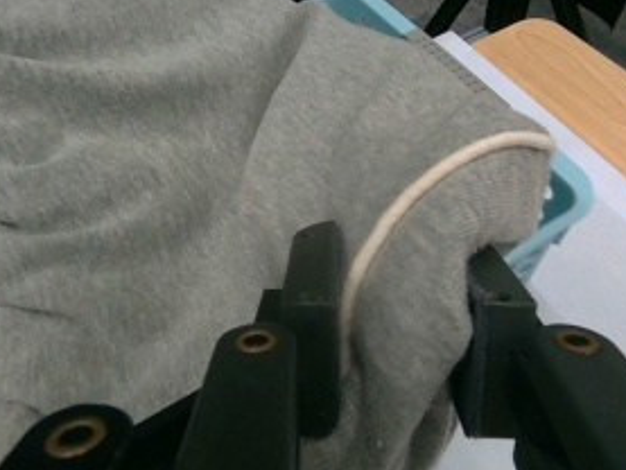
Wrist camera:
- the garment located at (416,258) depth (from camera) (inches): 3
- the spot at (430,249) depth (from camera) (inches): 3
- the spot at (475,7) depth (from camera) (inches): 58
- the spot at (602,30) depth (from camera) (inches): 52
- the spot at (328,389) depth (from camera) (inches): 3
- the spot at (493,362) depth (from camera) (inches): 3
